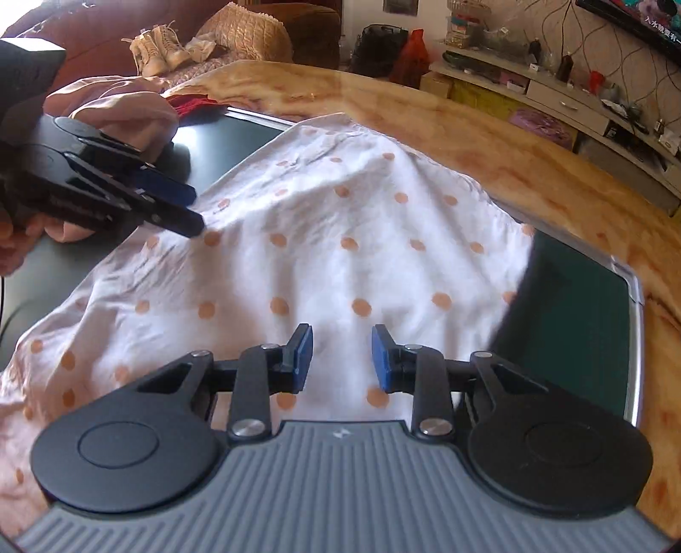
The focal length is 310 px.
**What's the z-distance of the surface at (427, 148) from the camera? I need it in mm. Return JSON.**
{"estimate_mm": 384}

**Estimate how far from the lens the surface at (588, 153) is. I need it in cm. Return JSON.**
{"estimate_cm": 123.1}

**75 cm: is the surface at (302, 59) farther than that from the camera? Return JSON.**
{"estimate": true}

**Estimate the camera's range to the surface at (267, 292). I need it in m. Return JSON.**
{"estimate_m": 0.216}

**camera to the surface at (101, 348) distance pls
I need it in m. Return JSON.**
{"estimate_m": 0.176}

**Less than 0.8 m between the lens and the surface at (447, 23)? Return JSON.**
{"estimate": false}

